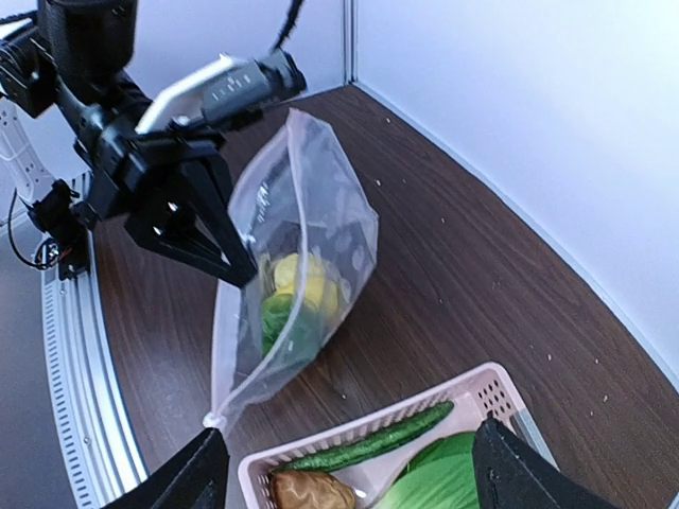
Need depth of the surface at (156, 156) from the camera.
A: 7 inches B: 26 inches C: 13 inches
A
Need depth of the surface at (71, 107) from the camera.
A: 2 inches B: 7 inches C: 15 inches D: 3 inches
B
Need depth of the surface at (572, 140) from the camera.
A: 18 inches B: 28 inches
A
Need depth of the surface at (357, 343) from the camera.
A: 26 inches B: 18 inches C: 37 inches
B
Need depth of the surface at (507, 212) from the camera.
A: 24 inches B: 14 inches
A
Need depth of the surface at (631, 389) from the camera.
A: 10 inches B: 16 inches
B
Give me the range from the camera to the surface at (336, 398).
A: 16 inches B: 8 inches
A
